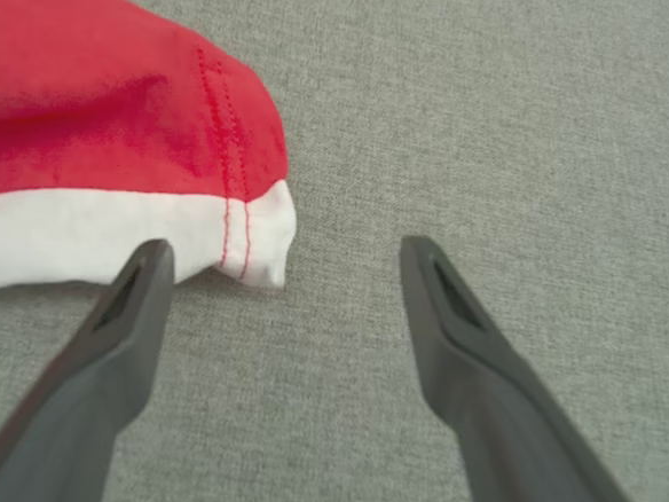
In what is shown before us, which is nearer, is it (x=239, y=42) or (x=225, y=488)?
(x=225, y=488)

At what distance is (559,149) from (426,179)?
5.5 cm

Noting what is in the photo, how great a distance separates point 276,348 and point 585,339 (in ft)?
0.305

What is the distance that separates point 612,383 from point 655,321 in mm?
28

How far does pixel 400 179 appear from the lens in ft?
0.585

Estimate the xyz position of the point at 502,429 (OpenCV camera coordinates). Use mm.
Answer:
(20, 22, 74)

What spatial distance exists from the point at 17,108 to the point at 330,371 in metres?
0.100

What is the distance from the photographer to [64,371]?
2.82 inches

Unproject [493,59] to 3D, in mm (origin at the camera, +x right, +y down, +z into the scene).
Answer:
(59, -71, 214)

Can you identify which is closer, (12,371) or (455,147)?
(12,371)

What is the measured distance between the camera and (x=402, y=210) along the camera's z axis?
0.174 meters

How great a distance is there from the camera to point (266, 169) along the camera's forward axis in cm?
14.0

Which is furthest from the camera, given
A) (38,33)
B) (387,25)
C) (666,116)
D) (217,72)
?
(666,116)

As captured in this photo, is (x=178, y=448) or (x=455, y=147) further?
(x=455, y=147)

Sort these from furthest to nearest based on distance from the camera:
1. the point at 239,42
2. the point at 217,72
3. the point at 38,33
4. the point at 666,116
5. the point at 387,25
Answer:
1. the point at 666,116
2. the point at 387,25
3. the point at 239,42
4. the point at 217,72
5. the point at 38,33

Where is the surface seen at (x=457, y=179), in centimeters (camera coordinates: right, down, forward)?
(3.9, -2.3, 18.5)

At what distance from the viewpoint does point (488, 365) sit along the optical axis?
0.080m

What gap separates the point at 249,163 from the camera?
13.9cm

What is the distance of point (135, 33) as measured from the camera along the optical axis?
0.442ft

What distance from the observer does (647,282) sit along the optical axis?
19.4 cm

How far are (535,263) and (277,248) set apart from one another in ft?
0.292

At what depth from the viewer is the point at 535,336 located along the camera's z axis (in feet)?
0.569

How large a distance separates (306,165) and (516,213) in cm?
6.9
